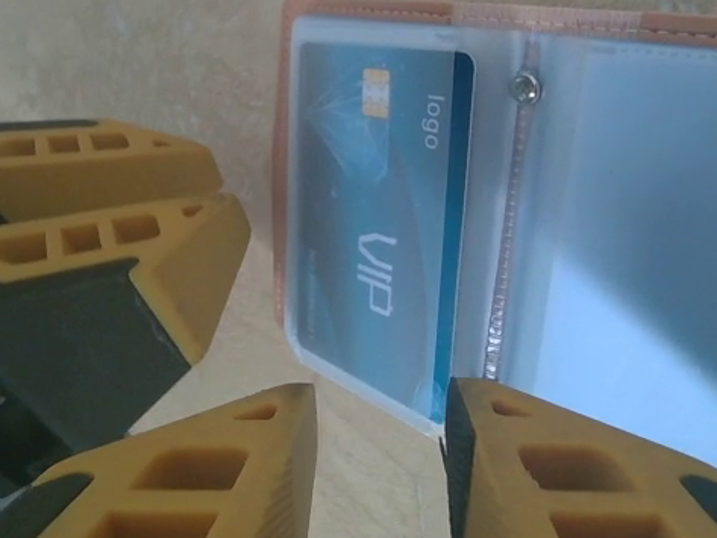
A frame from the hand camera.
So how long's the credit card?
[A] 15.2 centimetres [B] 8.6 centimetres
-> [B]
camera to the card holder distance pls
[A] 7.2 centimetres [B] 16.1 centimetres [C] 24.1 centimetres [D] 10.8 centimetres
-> [D]
